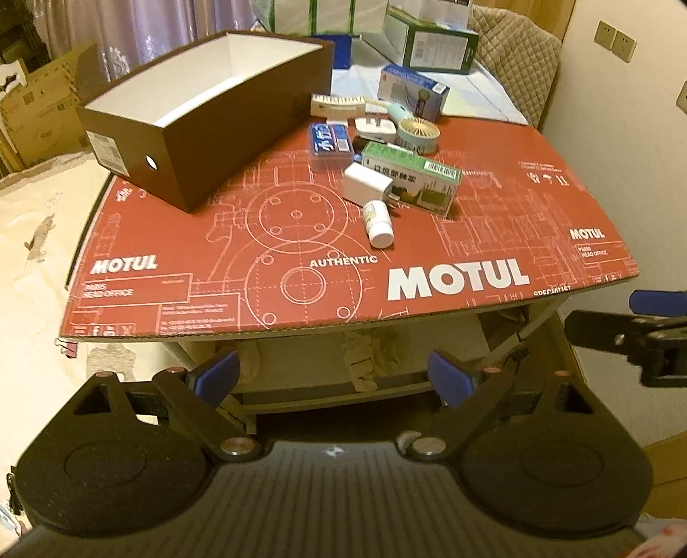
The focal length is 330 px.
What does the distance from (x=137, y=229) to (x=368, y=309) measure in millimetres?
280

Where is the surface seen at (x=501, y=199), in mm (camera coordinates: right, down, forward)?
(221, -110, 410)

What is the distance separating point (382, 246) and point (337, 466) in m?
0.290

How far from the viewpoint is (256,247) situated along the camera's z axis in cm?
32.7

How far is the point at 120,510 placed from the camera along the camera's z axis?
0.035 meters

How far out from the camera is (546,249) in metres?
0.364

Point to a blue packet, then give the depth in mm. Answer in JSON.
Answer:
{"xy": [329, 140], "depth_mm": 396}

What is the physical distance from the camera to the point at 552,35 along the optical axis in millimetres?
687

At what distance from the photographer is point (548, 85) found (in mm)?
832

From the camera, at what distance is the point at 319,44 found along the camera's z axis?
435 millimetres

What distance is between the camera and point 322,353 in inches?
26.33

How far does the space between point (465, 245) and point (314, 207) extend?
0.585 feet

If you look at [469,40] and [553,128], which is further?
[553,128]

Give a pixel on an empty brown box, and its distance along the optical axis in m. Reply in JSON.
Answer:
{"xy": [202, 122], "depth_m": 0.291}

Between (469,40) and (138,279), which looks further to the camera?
(469,40)

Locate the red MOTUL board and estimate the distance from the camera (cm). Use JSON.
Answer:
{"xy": [495, 222], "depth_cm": 38.1}

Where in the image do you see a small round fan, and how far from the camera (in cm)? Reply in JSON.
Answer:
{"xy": [417, 134], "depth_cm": 42.4}

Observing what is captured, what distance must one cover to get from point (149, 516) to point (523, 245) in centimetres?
42.4

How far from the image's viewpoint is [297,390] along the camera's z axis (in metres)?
0.660

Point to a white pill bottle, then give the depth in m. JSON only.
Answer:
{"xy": [378, 222], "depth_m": 0.327}

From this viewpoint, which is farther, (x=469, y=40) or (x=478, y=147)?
(x=469, y=40)

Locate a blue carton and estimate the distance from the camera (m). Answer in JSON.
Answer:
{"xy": [412, 88], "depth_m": 0.478}

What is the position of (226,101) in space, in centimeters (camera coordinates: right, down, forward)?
(-12.8, -19.5, 30.5)
